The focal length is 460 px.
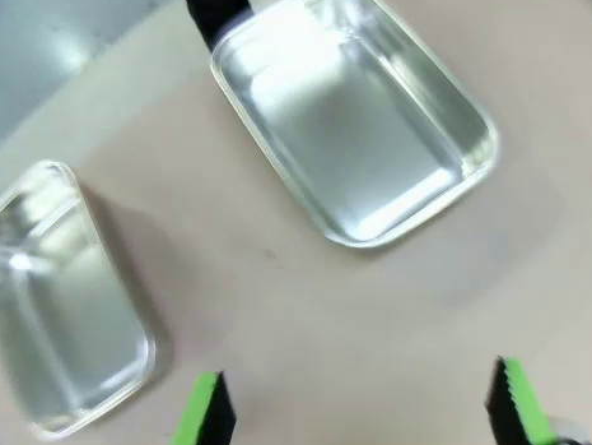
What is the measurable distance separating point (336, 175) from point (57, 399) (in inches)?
11.09

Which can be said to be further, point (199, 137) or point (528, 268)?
point (199, 137)

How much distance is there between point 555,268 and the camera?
291 mm

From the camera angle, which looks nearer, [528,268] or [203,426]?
[203,426]

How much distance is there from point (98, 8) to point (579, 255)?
1982 millimetres

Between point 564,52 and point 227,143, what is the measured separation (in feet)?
0.955

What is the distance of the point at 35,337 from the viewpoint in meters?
0.341

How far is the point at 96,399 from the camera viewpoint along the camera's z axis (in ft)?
1.065

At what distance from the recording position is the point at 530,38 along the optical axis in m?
0.333

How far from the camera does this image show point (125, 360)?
1.079ft

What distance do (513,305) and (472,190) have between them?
0.285ft

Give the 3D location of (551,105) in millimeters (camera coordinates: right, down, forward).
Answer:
(199, -96, 318)

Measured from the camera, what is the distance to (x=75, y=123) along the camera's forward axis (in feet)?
5.101

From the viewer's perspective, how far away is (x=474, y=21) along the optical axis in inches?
13.60

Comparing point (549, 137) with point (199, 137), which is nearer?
point (549, 137)

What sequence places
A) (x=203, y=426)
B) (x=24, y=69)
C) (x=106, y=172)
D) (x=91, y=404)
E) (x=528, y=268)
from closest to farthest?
(x=203, y=426) < (x=528, y=268) < (x=91, y=404) < (x=106, y=172) < (x=24, y=69)

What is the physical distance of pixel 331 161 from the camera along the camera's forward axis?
335 millimetres

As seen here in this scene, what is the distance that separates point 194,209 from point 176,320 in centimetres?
8.5

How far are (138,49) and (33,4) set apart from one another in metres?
0.836

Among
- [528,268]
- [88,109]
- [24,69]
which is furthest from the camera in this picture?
[24,69]

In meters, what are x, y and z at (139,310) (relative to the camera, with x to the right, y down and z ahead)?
(-0.105, 0.057, 0.293)

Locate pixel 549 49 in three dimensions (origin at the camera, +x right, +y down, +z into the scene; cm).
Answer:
(20.9, -14.9, 32.8)

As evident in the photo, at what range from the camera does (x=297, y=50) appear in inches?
13.75
